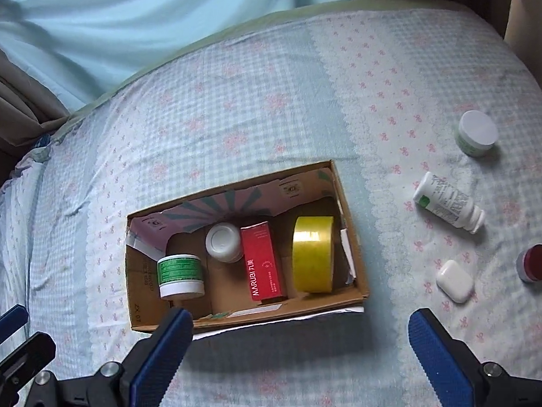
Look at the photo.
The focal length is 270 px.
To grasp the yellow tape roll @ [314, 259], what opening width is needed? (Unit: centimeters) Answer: Close to 4.5 cm.
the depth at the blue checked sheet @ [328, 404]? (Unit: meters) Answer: Looks like 0.326 m.
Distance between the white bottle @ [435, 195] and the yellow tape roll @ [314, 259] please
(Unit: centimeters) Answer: Estimated: 18.7 cm.
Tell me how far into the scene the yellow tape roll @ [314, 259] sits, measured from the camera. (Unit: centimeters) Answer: Close to 29.6 cm.
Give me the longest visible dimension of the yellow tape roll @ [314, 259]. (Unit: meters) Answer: Around 0.087 m long.
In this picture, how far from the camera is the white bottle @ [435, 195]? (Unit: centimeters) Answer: 33.0 cm or so.
